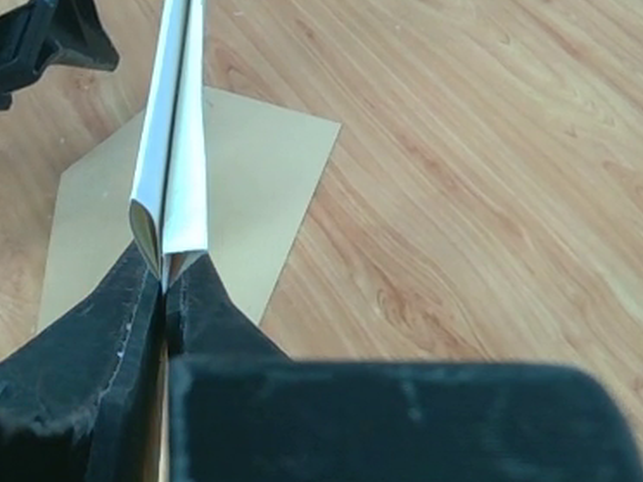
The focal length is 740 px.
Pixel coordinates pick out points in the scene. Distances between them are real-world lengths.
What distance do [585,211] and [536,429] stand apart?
0.490 m

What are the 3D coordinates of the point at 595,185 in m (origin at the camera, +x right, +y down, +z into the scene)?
(0.172, -0.037, 0.507)

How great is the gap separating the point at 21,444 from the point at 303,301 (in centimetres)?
42.9

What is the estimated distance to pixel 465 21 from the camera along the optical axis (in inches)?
22.56

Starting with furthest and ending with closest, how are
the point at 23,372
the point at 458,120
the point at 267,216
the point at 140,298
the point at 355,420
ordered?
the point at 458,120
the point at 267,216
the point at 140,298
the point at 23,372
the point at 355,420

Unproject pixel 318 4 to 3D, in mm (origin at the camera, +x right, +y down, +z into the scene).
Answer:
(-3, -189, 584)

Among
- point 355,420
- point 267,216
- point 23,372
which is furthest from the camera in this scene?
point 267,216

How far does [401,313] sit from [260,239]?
0.100 m

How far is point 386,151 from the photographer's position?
1.707 ft

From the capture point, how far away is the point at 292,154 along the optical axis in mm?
519

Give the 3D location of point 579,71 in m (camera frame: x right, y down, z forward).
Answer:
(0.180, -0.121, 0.549)

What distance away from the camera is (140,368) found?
8.9 centimetres

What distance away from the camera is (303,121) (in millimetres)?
531

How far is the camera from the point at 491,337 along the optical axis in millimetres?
461

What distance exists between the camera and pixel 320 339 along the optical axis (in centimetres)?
46.0

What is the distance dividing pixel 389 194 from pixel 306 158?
0.203 ft

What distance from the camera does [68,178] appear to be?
50.9 cm

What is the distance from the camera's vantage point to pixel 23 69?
33.0cm

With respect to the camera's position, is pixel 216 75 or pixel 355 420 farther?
pixel 216 75

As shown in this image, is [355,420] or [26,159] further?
[26,159]

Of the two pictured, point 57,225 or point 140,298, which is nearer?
point 140,298

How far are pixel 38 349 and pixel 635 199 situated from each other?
476 mm

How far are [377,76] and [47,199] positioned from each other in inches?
10.07
